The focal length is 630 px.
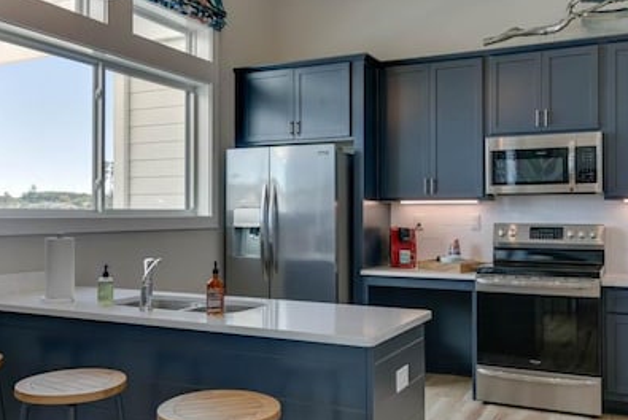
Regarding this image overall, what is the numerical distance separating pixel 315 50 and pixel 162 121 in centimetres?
172

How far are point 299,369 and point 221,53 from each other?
11.0 ft

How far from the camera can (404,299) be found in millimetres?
5031

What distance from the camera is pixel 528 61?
445cm

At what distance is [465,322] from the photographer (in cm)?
493

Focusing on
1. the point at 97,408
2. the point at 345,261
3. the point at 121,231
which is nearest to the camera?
the point at 97,408

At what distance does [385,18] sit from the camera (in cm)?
535

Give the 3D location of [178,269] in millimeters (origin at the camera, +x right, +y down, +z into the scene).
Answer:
(-954, 420, 4434)

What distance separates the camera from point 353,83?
15.6ft

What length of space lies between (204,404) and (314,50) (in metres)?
4.13

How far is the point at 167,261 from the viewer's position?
170 inches

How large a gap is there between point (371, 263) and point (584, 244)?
1520 millimetres

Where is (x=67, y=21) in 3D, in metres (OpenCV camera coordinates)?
(-1.41, -1.08, 3.58)

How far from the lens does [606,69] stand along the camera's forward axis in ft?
13.9

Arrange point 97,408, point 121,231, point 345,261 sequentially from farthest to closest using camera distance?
point 345,261, point 121,231, point 97,408

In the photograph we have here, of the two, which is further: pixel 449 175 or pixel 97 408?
pixel 449 175

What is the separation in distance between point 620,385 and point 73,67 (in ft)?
12.7

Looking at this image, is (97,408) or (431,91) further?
(431,91)

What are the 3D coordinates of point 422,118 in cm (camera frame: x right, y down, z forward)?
(82, -69, 481)

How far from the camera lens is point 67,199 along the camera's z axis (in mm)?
3731

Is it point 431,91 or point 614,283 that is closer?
point 614,283

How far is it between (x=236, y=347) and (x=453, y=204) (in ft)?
9.92

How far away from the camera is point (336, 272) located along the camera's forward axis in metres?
4.50
